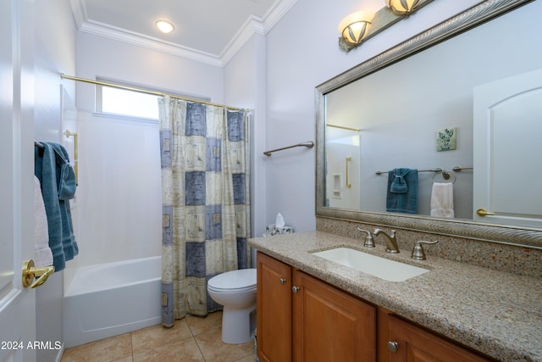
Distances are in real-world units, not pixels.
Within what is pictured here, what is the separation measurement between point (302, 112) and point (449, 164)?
1.12 metres

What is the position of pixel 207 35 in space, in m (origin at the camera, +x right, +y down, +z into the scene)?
(-0.68, -1.58, 2.53)

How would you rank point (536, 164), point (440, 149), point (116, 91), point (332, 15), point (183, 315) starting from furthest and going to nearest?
point (116, 91) → point (183, 315) → point (332, 15) → point (440, 149) → point (536, 164)

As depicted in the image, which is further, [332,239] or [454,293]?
[332,239]

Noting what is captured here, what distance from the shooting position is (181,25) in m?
2.35

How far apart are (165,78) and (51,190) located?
2056 mm

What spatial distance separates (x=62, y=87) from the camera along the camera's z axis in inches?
68.2

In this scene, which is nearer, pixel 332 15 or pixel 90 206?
pixel 332 15

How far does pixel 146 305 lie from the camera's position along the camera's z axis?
1.99 metres

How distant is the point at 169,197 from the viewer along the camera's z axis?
199 cm

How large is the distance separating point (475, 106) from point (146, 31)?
2923mm

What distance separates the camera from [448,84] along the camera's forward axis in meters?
1.06

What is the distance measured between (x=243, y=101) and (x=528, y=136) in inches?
88.0

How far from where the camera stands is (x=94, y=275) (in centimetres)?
224

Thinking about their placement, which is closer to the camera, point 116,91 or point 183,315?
point 183,315

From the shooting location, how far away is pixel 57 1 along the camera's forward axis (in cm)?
165

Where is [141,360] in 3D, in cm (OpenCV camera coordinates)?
(-89, 123, 159)

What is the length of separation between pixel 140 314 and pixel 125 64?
8.14ft

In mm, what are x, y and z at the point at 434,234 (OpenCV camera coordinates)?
(749, 245, 1073)

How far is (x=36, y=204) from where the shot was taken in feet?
3.16

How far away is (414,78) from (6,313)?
172 cm

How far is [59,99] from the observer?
5.57 feet

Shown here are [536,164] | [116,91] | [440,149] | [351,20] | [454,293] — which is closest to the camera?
[454,293]
